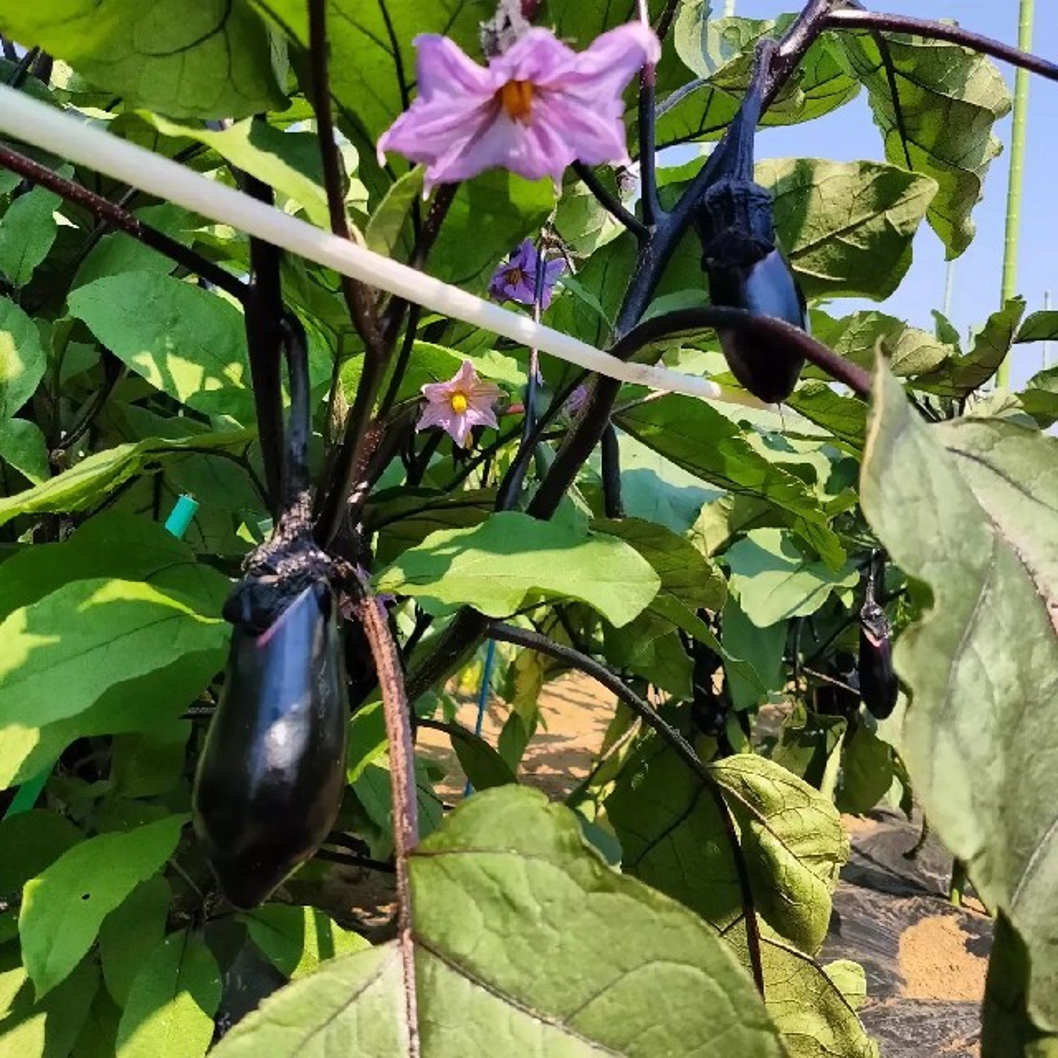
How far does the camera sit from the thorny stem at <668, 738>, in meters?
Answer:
0.850 m
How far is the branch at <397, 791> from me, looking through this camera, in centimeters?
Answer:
51.8 cm
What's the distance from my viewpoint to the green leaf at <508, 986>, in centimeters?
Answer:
48.8 cm
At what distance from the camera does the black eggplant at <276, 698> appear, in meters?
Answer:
0.496 m
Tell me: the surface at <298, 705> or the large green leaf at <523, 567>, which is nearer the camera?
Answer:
the surface at <298, 705>
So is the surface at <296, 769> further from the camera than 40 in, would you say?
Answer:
no
